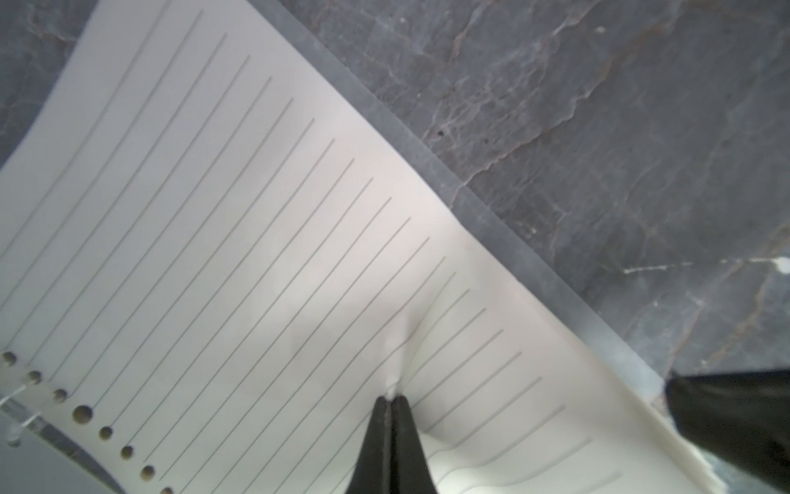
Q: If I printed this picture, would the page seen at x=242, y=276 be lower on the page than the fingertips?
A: No.
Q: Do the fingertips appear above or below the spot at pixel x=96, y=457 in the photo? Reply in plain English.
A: In the photo, the fingertips are above the spot at pixel x=96, y=457.
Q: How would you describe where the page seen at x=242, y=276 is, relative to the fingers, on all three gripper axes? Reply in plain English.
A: The move that takes the tool tip to the page seen at x=242, y=276, in its own frame, is 2.0 inches to the left, 1.5 inches up and 0.6 inches forward.
